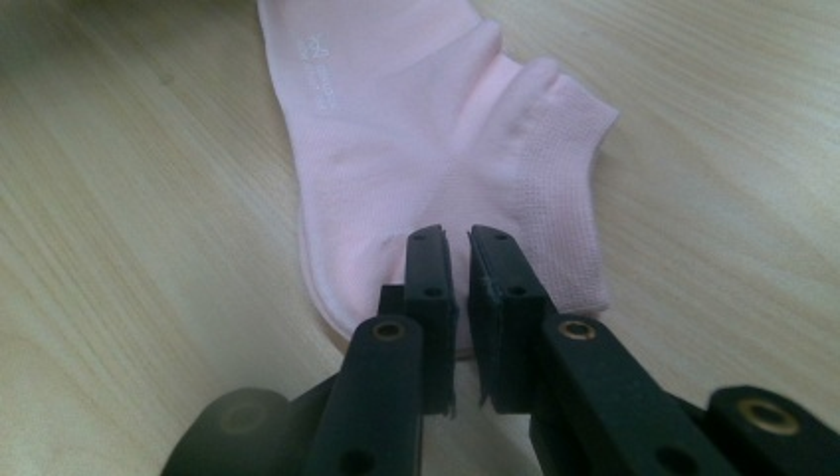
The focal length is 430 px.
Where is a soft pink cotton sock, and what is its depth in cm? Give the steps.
Pixel: (446, 135)
Endpoints: (298, 169), (601, 137)
Span in pixels = sqrt((601 - 298)^2 + (169 - 137)^2) = 305 px
Actual span: about 9.0 cm
Distance = focal length * actual span / span in pixels = 430 * 9.0 / 305 = 12.7 cm
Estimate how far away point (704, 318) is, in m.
0.111
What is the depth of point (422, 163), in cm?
12.5
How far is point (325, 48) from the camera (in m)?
0.166
